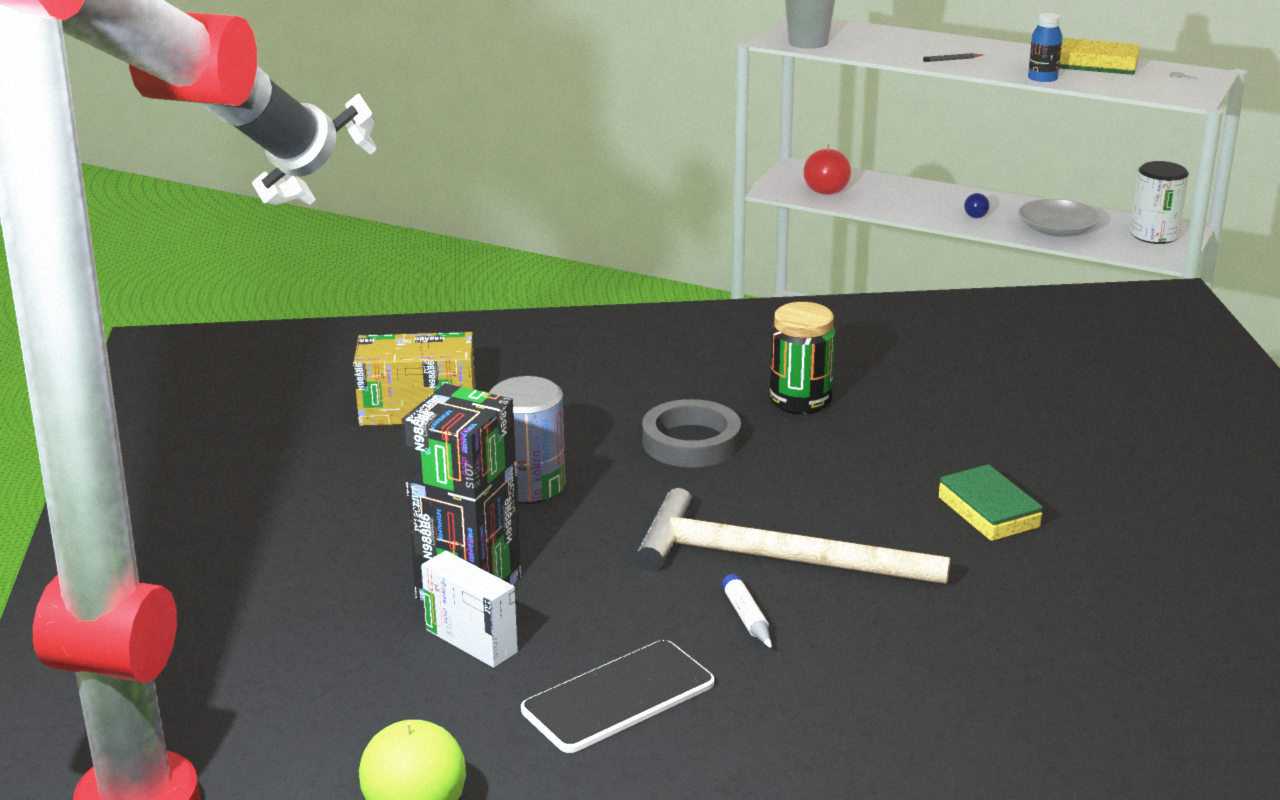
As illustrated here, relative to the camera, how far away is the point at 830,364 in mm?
1929

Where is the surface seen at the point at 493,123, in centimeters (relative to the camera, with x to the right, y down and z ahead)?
(-36.8, -69.5, 448.5)

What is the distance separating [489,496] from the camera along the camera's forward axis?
5.186 feet

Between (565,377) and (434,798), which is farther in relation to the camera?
(565,377)

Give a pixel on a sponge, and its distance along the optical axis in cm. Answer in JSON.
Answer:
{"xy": [990, 502], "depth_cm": 174.0}

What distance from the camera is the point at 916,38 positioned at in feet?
9.270

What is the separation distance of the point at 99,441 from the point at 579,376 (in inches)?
34.29

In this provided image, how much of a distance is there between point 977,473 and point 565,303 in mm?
2617

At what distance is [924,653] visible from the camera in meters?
1.566

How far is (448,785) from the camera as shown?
4.422ft

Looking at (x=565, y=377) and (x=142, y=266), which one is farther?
(x=142, y=266)

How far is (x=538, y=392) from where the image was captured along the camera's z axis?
1764 mm

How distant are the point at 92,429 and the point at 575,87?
3.228 m

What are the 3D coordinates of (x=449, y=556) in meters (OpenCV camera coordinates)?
(-0.168, 0.138, 1.577)

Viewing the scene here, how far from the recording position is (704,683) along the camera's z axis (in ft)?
4.978

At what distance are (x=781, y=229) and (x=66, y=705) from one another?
6.109 ft

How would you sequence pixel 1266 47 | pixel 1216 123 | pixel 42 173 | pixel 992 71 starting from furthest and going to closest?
pixel 1266 47 → pixel 992 71 → pixel 1216 123 → pixel 42 173

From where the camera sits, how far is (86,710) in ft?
4.304
